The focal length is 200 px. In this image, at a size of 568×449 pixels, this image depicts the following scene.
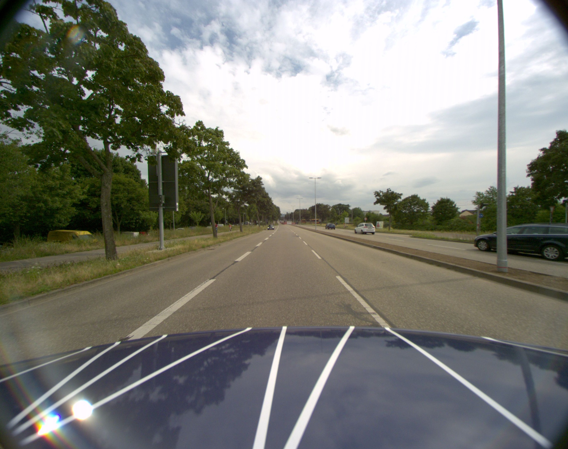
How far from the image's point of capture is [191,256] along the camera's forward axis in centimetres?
1129

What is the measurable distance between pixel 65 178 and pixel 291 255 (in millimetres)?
27999

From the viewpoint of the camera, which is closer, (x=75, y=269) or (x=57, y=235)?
(x=75, y=269)

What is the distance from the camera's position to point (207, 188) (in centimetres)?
1954

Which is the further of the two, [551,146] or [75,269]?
[551,146]

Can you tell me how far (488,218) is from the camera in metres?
48.3

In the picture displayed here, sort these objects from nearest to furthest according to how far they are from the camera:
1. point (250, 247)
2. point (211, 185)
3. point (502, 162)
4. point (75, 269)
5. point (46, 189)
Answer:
point (502, 162) < point (75, 269) < point (250, 247) < point (211, 185) < point (46, 189)

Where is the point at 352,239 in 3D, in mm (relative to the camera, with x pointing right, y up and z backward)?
(5128, -981, -15065)

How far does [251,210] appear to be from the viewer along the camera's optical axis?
4202cm

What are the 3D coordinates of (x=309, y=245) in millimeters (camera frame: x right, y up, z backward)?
(1626, -1245, -13484)

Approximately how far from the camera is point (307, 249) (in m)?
11.5

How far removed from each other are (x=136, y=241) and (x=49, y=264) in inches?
314

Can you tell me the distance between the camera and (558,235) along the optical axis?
7.94 meters

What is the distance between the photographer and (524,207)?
44471mm

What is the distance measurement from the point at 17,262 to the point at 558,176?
127 feet

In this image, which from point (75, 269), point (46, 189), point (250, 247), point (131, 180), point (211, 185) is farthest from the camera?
point (131, 180)

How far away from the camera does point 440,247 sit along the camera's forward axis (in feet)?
39.6

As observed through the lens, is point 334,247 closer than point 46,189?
Yes

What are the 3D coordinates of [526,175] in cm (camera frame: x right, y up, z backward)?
(2652, 565, -2192)

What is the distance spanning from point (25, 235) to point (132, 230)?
17.2m

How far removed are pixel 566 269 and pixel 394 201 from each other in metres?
31.2

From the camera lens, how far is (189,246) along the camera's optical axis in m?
12.5

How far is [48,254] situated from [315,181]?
34.9 metres
